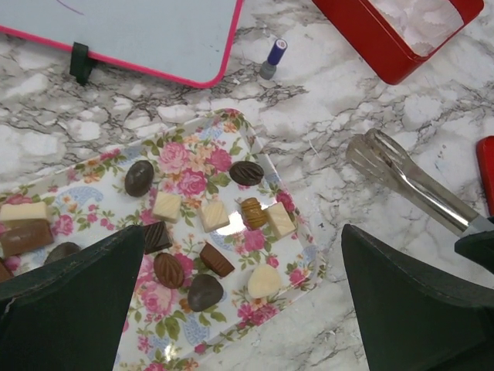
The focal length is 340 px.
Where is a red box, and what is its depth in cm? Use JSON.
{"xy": [353, 15], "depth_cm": 42.9}
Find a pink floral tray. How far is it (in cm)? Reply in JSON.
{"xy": [171, 335], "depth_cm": 30.6}
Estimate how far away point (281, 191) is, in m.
0.36
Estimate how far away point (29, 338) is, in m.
0.07
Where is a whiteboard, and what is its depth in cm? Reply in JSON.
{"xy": [164, 38], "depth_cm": 32.2}
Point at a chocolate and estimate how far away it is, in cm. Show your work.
Position in the image: (28, 237)
Endpoints: (21, 225), (30, 250)
Size in the image = √((30 - 21)² + (250 - 225)²) = 27 px
Real size ≈ 2.2 cm
Depth = focal length · real size / size in the image = 340 · 2.2 / 27 = 27.7 cm
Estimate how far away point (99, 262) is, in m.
0.11
